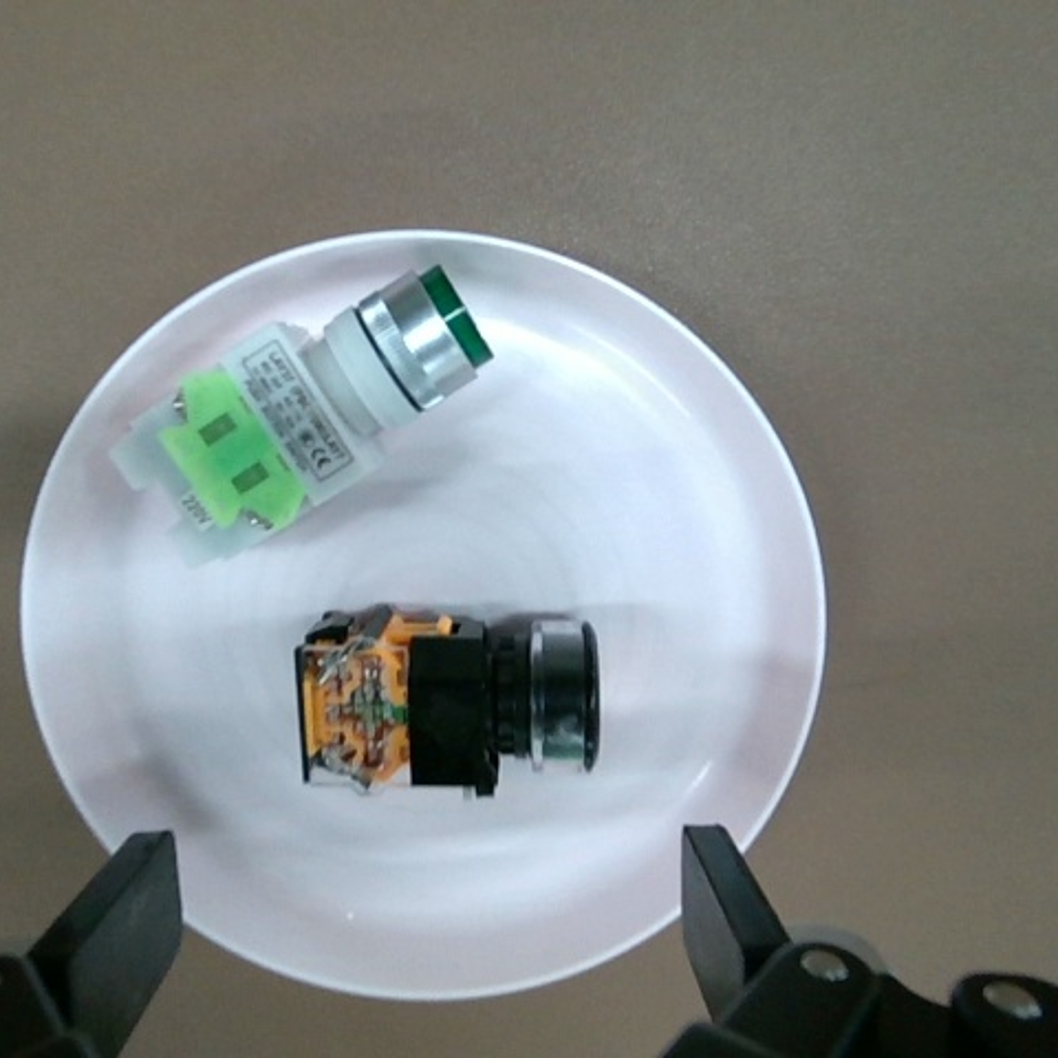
**Question:** Would a ruler show the plate as wider than 8 centimetres? (yes/no)
**Answer:** Yes.

**Question:** Measure the width of the component at (415, 699) from the image. Answer in cm. A rough figure will do. Spell it out.
**Answer:** Four centimetres.

**Question:** The component at (415, 699): how long (cm)? A rough figure will do. Spell it out.
**Answer:** Seven centimetres.

**Question:** The plate at (605, 483) to the component at (415, 699), how far (cm)? A rough figure will do. Spell it out.
**Answer:** Seven centimetres.

